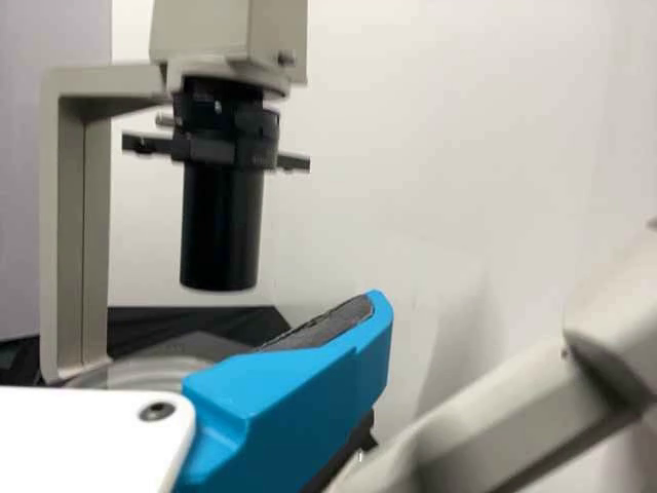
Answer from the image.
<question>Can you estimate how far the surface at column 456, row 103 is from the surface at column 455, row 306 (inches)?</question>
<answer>About 8.0 inches apart.</answer>
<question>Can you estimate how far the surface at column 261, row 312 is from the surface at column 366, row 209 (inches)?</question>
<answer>About 24.7 inches apart.</answer>
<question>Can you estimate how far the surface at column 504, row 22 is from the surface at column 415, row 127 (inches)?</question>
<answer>About 6.3 inches apart.</answer>
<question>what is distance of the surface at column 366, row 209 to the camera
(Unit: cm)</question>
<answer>The surface at column 366, row 209 sits about 66.9 centimeters away.</answer>
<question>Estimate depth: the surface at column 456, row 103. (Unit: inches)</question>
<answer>The depth is 18.5 inches.</answer>
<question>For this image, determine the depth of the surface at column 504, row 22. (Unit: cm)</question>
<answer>I'd say 40.7 centimeters.</answer>
